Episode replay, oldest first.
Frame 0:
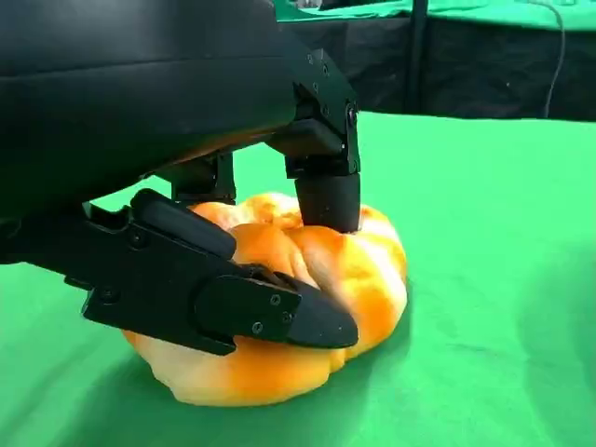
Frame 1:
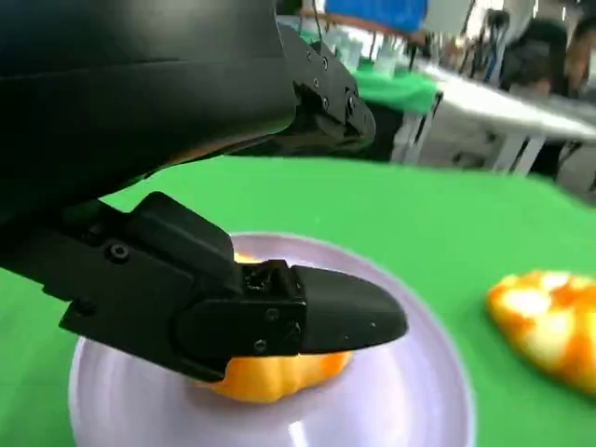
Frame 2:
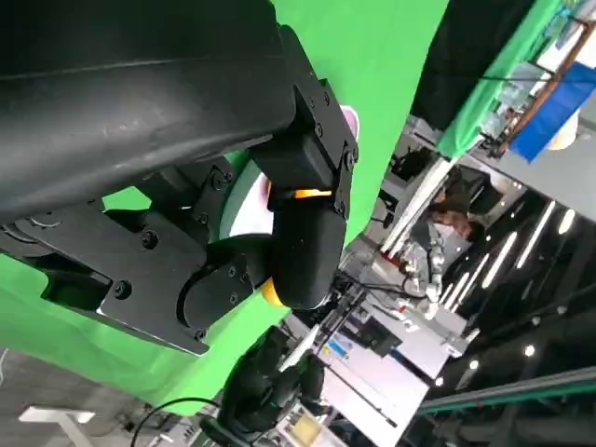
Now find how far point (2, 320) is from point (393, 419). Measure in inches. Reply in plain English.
Roughly 143.4 in in a straight line.

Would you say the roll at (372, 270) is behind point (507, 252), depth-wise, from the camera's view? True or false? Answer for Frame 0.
false

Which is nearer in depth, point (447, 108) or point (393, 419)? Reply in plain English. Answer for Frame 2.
Point (447, 108) is nearer.

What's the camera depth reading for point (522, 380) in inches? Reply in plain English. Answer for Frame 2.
150.2 in.

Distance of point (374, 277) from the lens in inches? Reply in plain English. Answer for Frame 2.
Its depth is about 120.4 in.

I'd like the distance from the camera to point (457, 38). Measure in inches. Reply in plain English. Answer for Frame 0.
Close to 25.8 in.

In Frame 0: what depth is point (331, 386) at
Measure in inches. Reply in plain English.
Roughly 4.9 in from the viewpoint.

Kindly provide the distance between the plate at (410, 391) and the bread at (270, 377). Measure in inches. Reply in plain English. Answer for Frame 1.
It comes to 3.2 in.

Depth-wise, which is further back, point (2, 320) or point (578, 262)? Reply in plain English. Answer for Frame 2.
That would be point (578, 262).

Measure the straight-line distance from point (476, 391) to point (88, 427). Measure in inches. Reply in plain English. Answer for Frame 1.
Best guess: 7.9 in.

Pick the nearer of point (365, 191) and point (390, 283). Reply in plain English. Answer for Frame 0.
That's point (390, 283).

